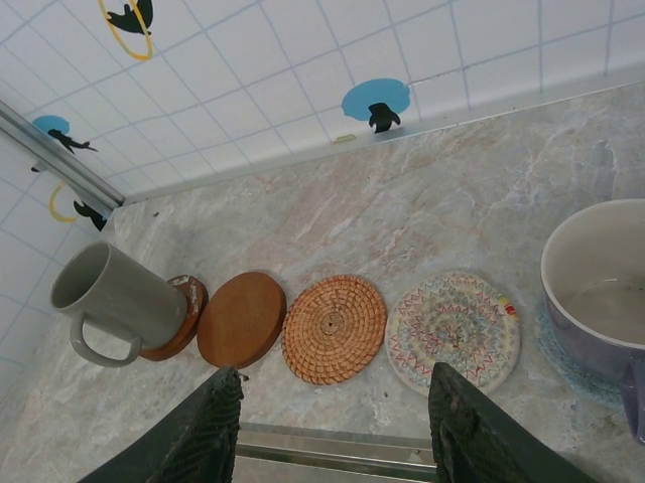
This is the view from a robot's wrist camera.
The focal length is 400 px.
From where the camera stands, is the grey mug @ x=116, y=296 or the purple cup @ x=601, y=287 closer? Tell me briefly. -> The purple cup, by the look of it.
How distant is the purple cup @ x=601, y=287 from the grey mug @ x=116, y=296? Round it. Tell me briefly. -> Straight line: 41 centimetres.
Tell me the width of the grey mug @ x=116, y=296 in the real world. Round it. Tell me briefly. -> 13 centimetres wide.
